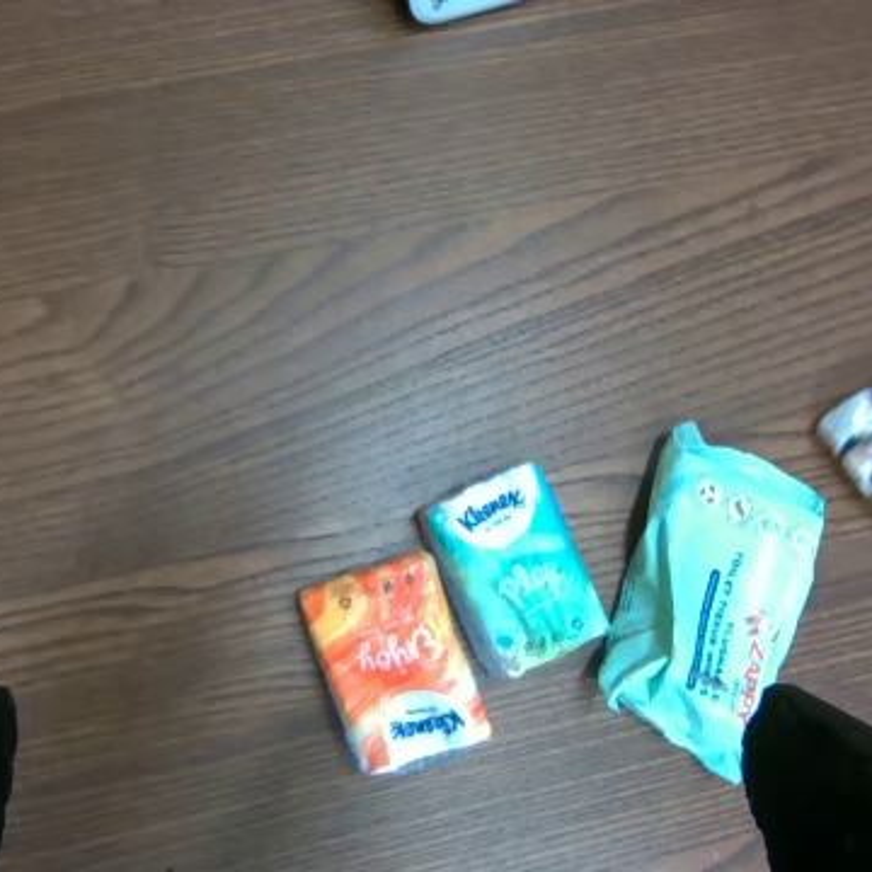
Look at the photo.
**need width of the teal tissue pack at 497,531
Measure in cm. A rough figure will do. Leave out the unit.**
5

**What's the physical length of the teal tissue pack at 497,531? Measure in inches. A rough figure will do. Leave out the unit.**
3

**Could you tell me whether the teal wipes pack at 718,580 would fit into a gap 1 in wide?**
No

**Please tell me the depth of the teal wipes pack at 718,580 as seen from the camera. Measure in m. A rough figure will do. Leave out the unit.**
0.31

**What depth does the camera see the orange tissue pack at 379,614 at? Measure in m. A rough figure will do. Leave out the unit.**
0.29

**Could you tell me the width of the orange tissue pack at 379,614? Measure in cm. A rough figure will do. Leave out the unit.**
5

